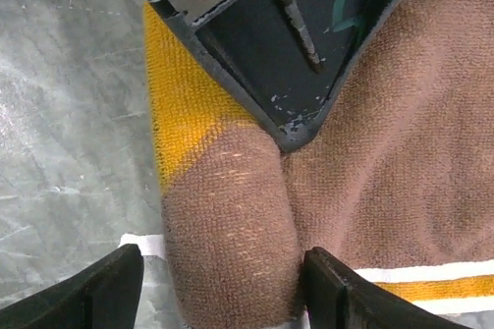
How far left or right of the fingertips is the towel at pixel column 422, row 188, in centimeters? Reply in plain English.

The lateral offset of the towel at pixel column 422, row 188 from the gripper fingertips is 8 centimeters right.

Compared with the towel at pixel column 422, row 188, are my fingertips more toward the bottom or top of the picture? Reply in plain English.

The fingertips are closer to the bottom edge than the towel at pixel column 422, row 188.

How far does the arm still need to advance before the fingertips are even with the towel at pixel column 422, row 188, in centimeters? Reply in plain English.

Moving straight along its axis, the tool tip reaches the level of the towel at pixel column 422, row 188 after 3 centimeters.

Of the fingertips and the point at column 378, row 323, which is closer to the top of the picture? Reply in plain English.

The fingertips are nearer the top of the picture than the point at column 378, row 323.

